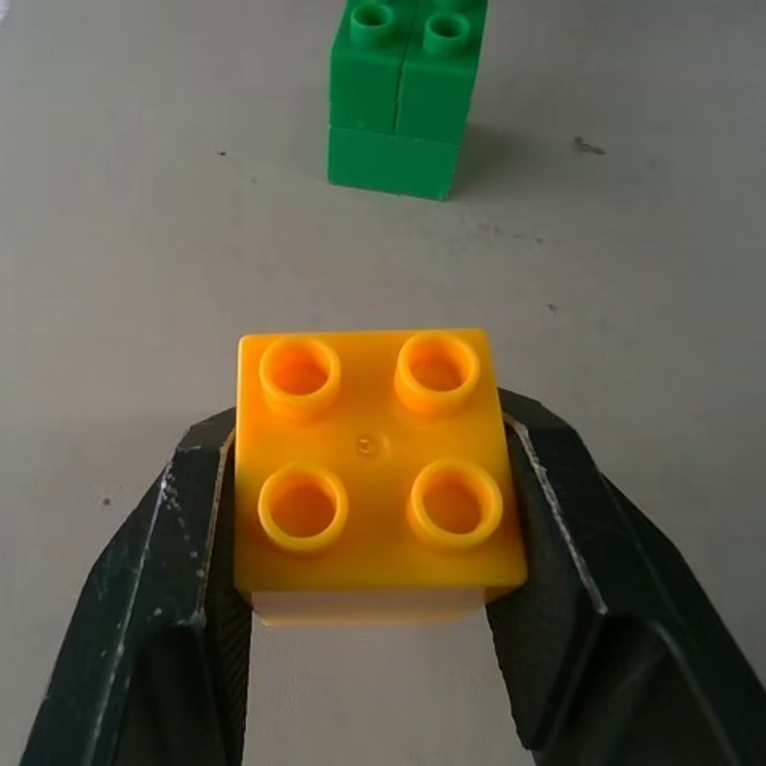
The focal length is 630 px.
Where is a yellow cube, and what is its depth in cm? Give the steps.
Location: (375, 465)
Endpoints: (374, 332), (380, 621)
Apparent size = √((380 - 374)² + (621 - 332)²) = 289 px
True size ≈ 3.8 cm
Depth = focal length × true size / apparent size = 630 × 3.8 / 289 = 8.3 cm
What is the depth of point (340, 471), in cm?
7.6
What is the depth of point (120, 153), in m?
0.177
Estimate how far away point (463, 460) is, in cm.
7.6
